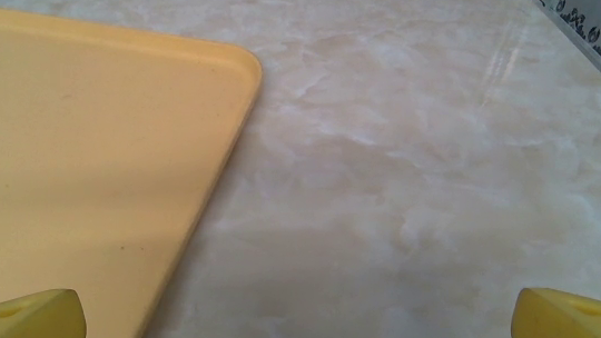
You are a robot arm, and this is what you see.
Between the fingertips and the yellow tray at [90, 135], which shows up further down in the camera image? In the camera image, the fingertips appear further down.
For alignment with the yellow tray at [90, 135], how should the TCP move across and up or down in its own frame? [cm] Go 11.6 centimetres left and 2.8 centimetres down.
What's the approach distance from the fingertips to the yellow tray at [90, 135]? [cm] Approx. 15.4 centimetres.
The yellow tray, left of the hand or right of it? Left, I think.
